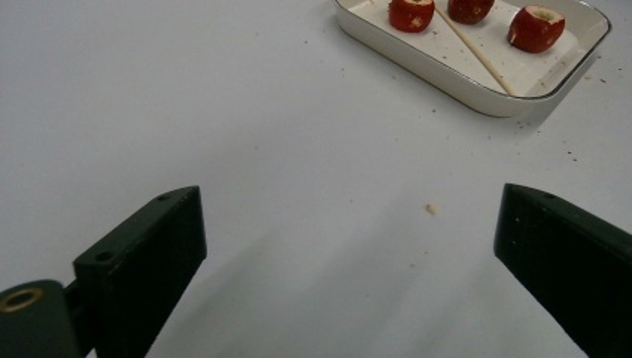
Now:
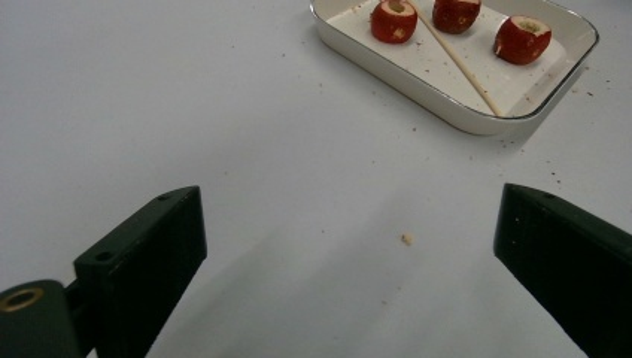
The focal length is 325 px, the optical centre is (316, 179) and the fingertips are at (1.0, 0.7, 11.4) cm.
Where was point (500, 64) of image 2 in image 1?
[514, 52]
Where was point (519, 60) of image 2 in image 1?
[533, 48]
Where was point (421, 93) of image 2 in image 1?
[440, 77]
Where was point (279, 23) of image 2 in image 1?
[300, 13]
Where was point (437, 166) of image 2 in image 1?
[457, 144]
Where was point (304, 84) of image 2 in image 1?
[326, 69]
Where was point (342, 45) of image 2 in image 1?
[363, 32]
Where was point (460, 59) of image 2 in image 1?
[475, 47]
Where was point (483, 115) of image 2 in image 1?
[502, 95]
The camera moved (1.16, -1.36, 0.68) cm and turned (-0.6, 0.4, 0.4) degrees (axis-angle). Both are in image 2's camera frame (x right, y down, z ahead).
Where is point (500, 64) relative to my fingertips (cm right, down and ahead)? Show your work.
Match in image 1: (514, 52)
Lens distortion: small
Corrected for the turn = (514, 52) rotated by (0.6, -0.4, -0.4) degrees = (511, 47)
Shift in y = 47 - 64 = -17 px
Pixels from centre = 47 - 179 = -132 px
Depth = (focal length * move down - pixels from centre * move ahead) / shift = (325 * (-1.36) - (-132) * 0.68) / (-17) = (-442 - (-89.76)) / (-17) = -352.24 / (-17) = 20.7 cm
Right of the camera = (x - centre x) * depth / focal length = (500 - 316) * 20.7 / 325 = 11.7 cm
Down from the camera = (y - centre y) * depth / focal length = (64 - 179) * 20.7 / 325 = -7.3 cm
From the fingertips = (right, down, depth) - fingertips = (11.7, -7.3, 20.7) - (1.0, 0.7, 11.4) = (10.7, -8.0, 9.3) cm
Would closing now pinch that exact spot? no
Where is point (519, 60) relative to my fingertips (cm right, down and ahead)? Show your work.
Match in image 1: (533, 48)
Lens distortion: small
Corrected for the turn = (533, 48) rotated by (0.6, -0.4, -0.4) degrees = (530, 43)
Shift in y = 43 - 60 = -17 px
Pixels from centre = 43 - 179 = -136 px
Depth = (focal length * move down - pixels from centre * move ahead) / shift = (325 * (-1.36) - (-136) * 0.68) / (-17) = (-442 - (-92.48)) / (-17) = -349.52 / (-17) = 20.6 cm
Right of the camera = (x - centre x) * depth / focal length = (519 - 316) * 20.6 / 325 = 12.9 cm
Down from the camera = (y - centre y) * depth / focal length = (60 - 179) * 20.6 / 325 = -7.5 cm
From the fingertips = (right, down, depth) - fingertips = (12.9, -7.5, 20.6) - (1.0, 0.7, 11.4) = (11.9, -8.2, 9.2) cm
Would closing now pinch that exact spot? no
